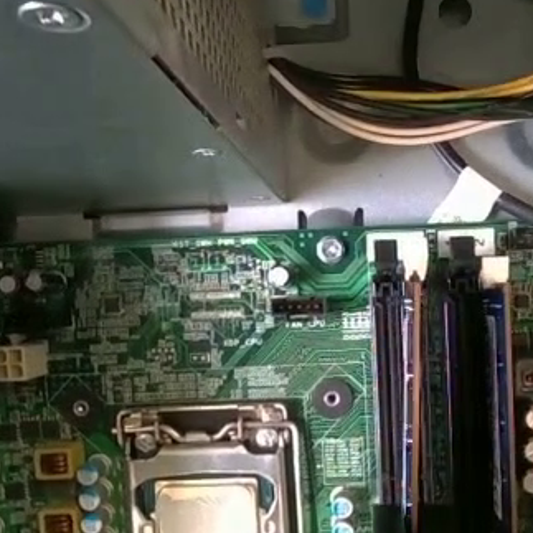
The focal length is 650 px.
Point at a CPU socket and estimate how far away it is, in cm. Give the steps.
Location: (215, 469)
Opposite edges: (133, 514), (298, 493)
Size in the image = √((298 − 133)² + (514 − 493)²) = 166 px
Actual size ≈ 4.9 cm
Distance from the camera = focal length × actual size / size in the image = 650 × 4.9 / 166 = 19.2 cm
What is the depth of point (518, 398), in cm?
18.5
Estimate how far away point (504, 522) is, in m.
0.17
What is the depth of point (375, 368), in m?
0.18
